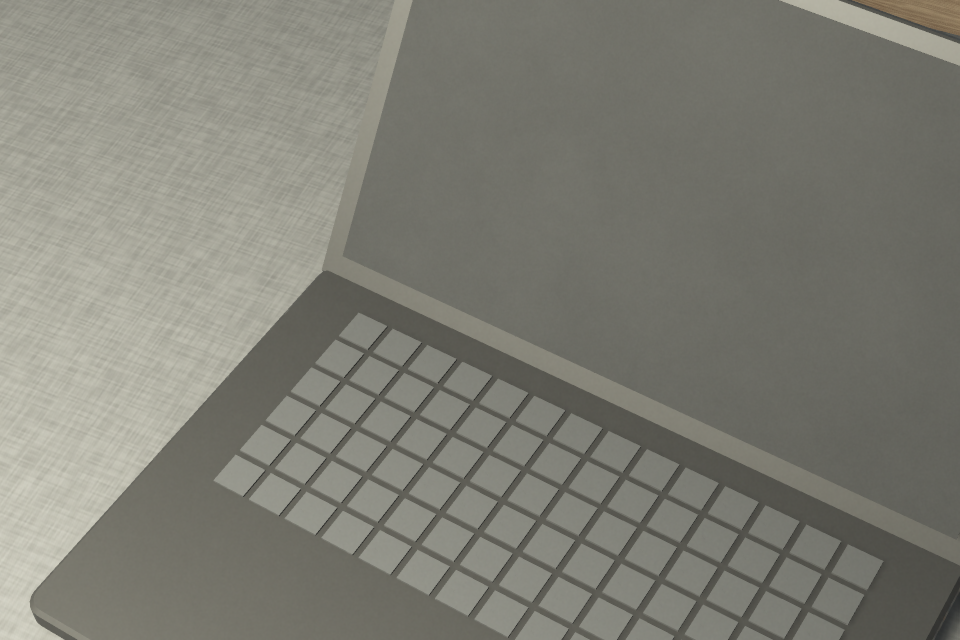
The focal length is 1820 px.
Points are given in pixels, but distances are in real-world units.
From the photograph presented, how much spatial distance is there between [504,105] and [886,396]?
209 millimetres

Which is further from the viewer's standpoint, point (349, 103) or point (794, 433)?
point (349, 103)

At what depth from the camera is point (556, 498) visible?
77.8 centimetres

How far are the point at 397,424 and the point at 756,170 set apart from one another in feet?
0.629

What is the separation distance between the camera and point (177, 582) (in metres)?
0.755

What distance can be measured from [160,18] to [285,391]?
286 mm

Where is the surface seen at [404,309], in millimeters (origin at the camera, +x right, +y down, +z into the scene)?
(-35, -5, 849)

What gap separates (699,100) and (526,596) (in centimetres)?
21.9

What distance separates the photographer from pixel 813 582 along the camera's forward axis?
0.747m

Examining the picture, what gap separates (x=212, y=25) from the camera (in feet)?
3.283

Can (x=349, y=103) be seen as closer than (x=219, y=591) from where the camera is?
No

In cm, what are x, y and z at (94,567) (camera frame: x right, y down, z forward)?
(-16.1, 10.3, 76.1)

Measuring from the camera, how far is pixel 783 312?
0.766 m

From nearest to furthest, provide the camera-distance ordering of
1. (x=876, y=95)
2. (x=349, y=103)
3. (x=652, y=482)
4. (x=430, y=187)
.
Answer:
(x=876, y=95) → (x=652, y=482) → (x=430, y=187) → (x=349, y=103)

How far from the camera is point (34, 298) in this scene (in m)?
0.874

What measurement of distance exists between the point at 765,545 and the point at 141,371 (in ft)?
0.973

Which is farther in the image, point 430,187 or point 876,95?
point 430,187

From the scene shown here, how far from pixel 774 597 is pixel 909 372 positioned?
0.107 meters

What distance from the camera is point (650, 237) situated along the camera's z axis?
787 millimetres

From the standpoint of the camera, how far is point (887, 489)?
0.760 metres

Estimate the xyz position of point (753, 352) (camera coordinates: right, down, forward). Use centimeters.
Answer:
(11.6, 1.4, 77.5)

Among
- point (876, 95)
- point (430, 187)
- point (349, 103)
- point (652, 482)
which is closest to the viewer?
point (876, 95)

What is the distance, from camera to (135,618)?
744 millimetres
